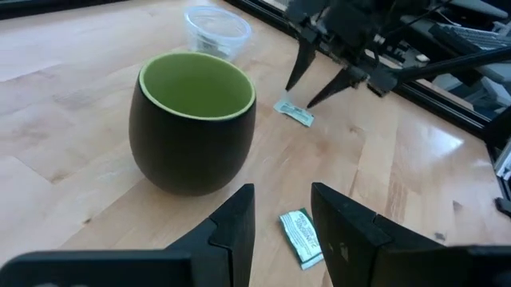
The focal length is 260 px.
one word, left or right: which side of the mug is the packet on in the picture?
right
Which way, up or down in the image, would the mug have to slide to end up at the packet?
down
Would a robot that picked up the mug and carried it to the packet need to move it farther from the camera or closer to the camera?
farther
